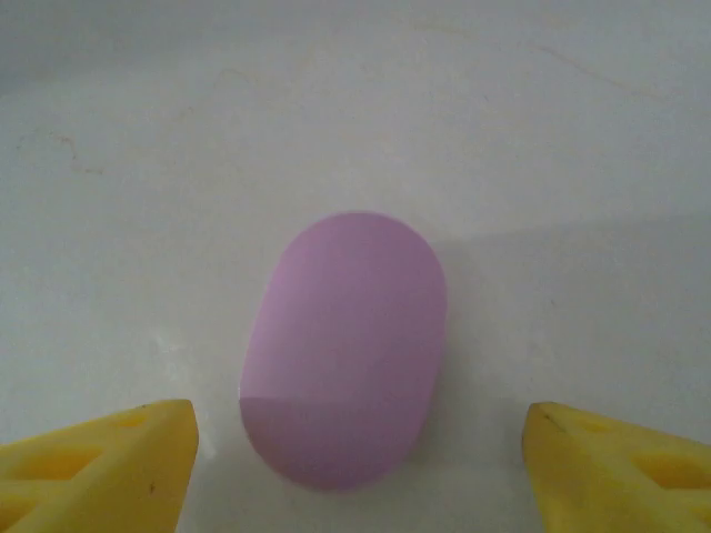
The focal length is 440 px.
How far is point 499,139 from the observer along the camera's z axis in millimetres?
126

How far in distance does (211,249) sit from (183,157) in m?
0.034

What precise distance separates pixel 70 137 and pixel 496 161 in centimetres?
13.9

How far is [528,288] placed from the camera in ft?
0.371

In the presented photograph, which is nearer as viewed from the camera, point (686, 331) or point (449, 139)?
point (686, 331)

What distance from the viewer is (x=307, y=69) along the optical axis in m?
0.141

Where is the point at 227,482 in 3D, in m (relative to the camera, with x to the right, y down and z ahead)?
(-0.032, 0.055, 0.110)

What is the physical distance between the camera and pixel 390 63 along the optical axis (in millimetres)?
138

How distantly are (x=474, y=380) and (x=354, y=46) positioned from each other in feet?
0.359

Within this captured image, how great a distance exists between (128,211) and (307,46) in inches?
3.10

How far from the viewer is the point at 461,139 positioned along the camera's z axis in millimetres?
127

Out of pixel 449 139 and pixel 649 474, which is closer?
pixel 649 474

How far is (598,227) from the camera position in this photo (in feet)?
0.378

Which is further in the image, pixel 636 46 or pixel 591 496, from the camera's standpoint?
pixel 636 46

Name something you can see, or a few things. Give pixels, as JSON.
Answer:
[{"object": "closed purple charging case", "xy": [344, 350]}]

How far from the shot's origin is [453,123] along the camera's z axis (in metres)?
0.129

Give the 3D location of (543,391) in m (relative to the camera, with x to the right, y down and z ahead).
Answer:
(0.046, 0.030, 0.106)

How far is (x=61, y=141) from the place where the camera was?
146 mm
